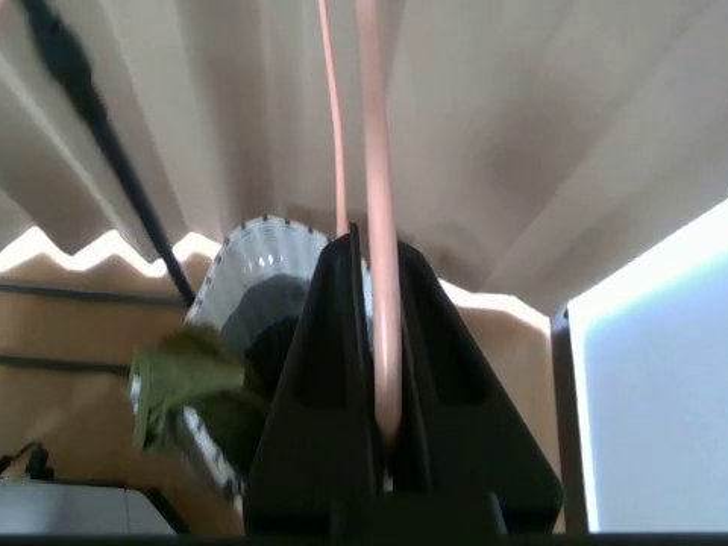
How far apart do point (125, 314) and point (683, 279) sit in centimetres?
105.4

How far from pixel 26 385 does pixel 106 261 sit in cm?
29.9

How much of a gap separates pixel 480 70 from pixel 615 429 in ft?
2.33

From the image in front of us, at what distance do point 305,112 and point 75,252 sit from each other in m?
0.66

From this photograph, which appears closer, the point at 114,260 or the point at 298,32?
the point at 298,32

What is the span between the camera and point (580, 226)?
2.946 feet

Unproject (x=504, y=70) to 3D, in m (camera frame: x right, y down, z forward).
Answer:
(0.174, -0.252, 0.623)

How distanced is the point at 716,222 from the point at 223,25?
73.9 cm

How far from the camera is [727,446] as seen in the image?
28.58 inches

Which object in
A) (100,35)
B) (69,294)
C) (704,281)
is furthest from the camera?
(69,294)

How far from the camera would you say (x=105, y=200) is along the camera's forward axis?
95.4 centimetres

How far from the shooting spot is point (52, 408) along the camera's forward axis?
94.6 centimetres

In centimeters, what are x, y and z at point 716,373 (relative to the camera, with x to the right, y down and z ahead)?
(52.0, 14.9, 75.3)

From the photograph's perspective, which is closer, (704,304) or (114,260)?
(704,304)

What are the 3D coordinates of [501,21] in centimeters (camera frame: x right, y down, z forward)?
(15.3, -28.1, 55.7)

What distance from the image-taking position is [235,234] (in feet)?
2.47

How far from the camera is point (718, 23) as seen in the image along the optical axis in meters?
0.53

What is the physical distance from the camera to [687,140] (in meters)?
0.67

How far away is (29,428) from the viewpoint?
3.047 ft

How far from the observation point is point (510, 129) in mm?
719

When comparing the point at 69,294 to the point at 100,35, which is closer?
the point at 100,35

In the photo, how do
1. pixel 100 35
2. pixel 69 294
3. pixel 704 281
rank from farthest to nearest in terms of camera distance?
pixel 69 294
pixel 704 281
pixel 100 35

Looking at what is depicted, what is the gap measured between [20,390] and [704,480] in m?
1.21
